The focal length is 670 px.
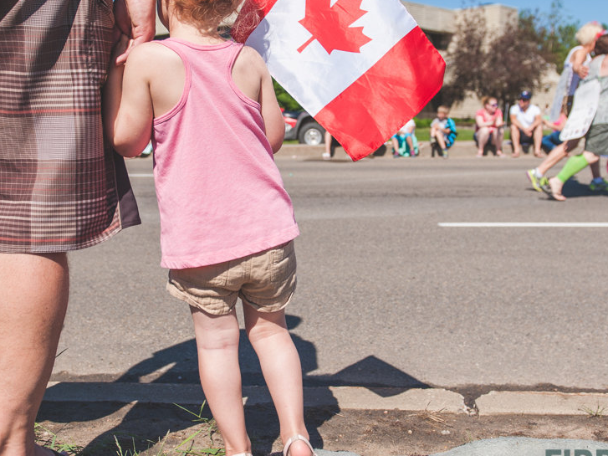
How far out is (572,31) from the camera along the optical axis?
157 ft

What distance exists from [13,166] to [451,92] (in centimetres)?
3546

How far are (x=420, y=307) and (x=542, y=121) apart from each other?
41.8 ft

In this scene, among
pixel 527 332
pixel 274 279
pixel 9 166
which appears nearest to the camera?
pixel 9 166

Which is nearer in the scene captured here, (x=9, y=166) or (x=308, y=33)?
(x=9, y=166)

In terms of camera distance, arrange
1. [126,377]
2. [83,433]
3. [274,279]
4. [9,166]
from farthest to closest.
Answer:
[126,377], [83,433], [274,279], [9,166]

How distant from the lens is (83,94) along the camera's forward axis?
155 cm

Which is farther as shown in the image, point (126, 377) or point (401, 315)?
point (401, 315)

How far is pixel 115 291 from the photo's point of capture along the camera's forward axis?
4065mm

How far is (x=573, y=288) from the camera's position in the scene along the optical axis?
13.6ft

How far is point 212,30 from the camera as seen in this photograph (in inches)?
70.3

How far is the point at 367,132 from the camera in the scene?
2.10 meters

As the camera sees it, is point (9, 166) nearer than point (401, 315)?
Yes

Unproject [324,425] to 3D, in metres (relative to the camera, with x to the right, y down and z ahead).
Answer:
(0.07, 0.67, 2.31)

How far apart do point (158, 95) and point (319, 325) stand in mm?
2027

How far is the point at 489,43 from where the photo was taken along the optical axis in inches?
1301

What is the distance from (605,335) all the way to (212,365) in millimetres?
2275

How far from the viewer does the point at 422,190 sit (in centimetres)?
875

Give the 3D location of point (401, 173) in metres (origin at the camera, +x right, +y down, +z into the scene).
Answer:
(1.57, -0.89, 10.96)

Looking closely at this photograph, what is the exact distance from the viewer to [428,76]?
6.92 feet

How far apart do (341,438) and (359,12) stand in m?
1.37

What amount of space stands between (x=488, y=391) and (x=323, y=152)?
43.2ft

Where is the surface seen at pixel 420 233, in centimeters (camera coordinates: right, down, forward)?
(100, 5, 582)
